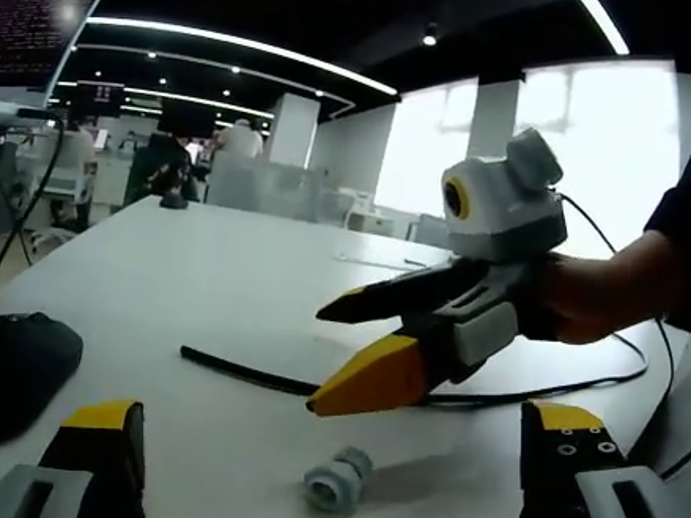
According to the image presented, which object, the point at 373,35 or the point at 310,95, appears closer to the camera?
the point at 373,35

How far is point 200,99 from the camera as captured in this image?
564.1 centimetres

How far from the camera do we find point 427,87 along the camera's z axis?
13.800 feet

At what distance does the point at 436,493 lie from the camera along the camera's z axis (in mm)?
130

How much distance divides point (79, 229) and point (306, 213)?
282.5 cm

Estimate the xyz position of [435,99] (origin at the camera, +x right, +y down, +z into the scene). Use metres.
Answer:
(1.267, -2.207, 4.152)

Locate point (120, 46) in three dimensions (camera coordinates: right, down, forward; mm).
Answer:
(-3694, -3555, 3733)

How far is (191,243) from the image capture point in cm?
50.0

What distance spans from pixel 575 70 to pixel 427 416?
349.0cm

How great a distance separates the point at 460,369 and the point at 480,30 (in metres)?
3.817

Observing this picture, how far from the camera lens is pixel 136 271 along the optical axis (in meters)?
0.314

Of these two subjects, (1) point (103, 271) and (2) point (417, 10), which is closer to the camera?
(1) point (103, 271)

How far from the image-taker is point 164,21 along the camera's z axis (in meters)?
3.312

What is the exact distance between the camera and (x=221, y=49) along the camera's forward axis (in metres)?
4.393

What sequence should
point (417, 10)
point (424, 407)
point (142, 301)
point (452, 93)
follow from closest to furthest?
point (424, 407) < point (142, 301) < point (417, 10) < point (452, 93)

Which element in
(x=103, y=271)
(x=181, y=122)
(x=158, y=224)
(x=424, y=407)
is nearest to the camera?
(x=424, y=407)

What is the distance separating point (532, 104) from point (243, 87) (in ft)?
17.783

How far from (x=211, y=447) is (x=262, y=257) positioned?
0.414m

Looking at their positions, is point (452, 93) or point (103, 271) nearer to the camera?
point (103, 271)

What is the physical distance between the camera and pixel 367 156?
5550 mm

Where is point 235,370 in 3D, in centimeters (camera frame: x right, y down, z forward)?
(-6.9, 7.1, 19.4)

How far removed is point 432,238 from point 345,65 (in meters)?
3.353

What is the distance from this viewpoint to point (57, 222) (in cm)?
236.4
